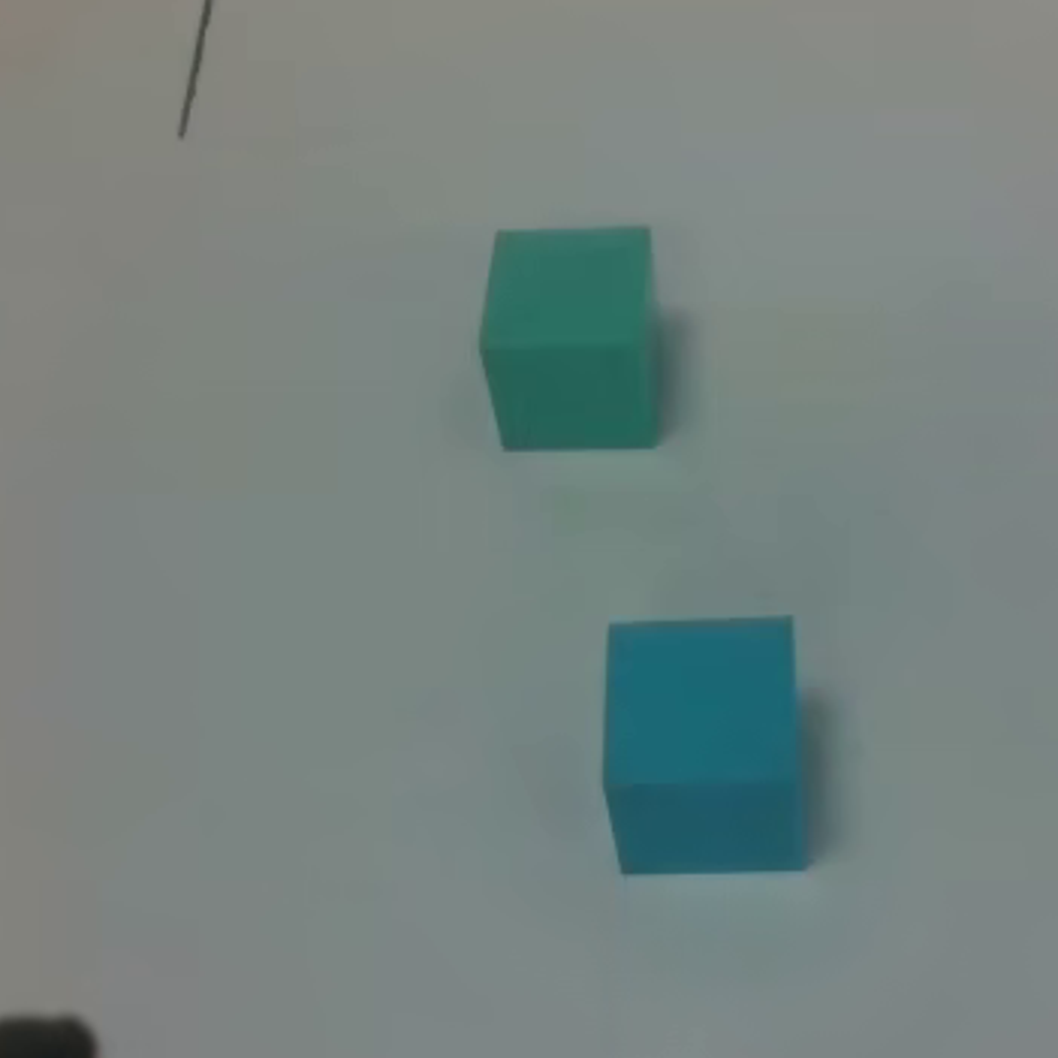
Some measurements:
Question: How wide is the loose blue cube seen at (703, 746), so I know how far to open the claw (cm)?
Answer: I'd estimate 3.9 centimetres.

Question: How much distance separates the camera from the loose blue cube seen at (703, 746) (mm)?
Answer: 350 millimetres, roughly.

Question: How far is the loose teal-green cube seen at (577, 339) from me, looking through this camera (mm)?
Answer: Roughly 423 millimetres from the viewpoint.

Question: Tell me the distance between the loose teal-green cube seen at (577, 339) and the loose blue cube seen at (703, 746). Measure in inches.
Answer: It's about 4.7 inches.

